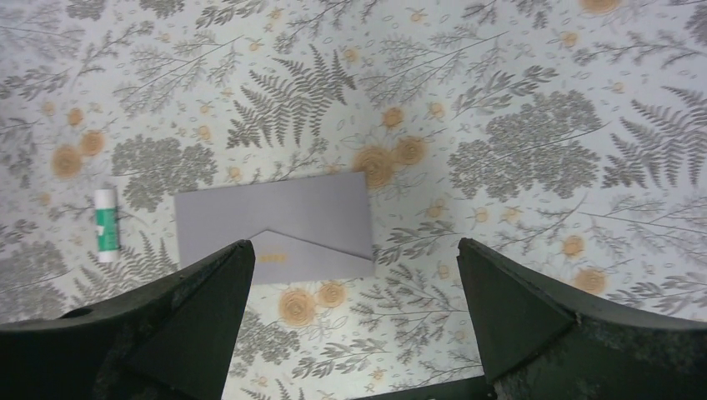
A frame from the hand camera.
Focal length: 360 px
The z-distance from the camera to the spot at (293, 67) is 15.3 inches.
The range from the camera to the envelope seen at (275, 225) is 15.4 inches.
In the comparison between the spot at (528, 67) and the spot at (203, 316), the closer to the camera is the spot at (203, 316).
